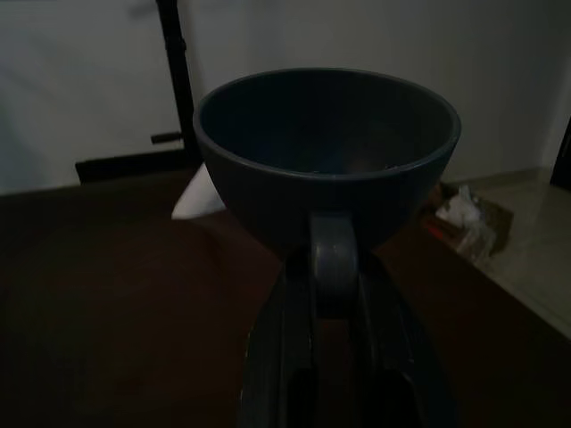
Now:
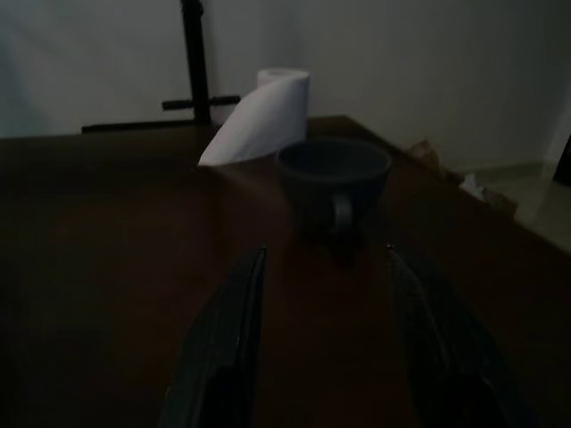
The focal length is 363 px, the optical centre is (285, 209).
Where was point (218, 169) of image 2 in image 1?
[185, 227]
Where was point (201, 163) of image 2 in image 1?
[170, 220]
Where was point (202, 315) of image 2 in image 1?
on the gripper
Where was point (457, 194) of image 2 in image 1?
[415, 244]
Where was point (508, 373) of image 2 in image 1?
on the gripper
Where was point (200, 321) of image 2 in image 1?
on the gripper
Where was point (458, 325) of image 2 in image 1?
on the gripper
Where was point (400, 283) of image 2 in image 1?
on the gripper
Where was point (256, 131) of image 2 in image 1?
hidden
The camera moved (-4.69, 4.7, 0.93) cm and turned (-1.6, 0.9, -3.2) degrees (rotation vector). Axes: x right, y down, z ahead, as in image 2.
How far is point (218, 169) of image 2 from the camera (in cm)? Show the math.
Same point in image 1: (185, 227)
Lens distortion: small
Corrected for the turn = (185, 227) rotated by (1.6, -0.9, 3.2) degrees = (178, 211)
Disparity in y = 211 - 169 = 42 px
Pixels from centre = 211 - 209 = 2 px
Depth = (focal length × move down - pixels from centre × move ahead) / disparity = (363 × 4.7 - 2 × 0.93) / 42 = (1706.1 - 1.86) / 42 = 1704.24 / 42 = 40.6 cm
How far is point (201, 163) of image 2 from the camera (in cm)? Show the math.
Same point in image 1: (170, 220)
Lens distortion: small
Corrected for the turn = (170, 220) rotated by (1.6, -0.9, 3.2) degrees = (164, 203)
Disparity in y = 203 - 163 = 40 px
Pixels from centre = 203 - 209 = -6 px
Depth = (focal length × move down - pixels from centre × move ahead) / disparity = (363 × 4.7 - (-6) × 0.93) / 40 = (1706.1 - (-5.58)) / 40 = 1711.68 / 40 = 42.8 cm
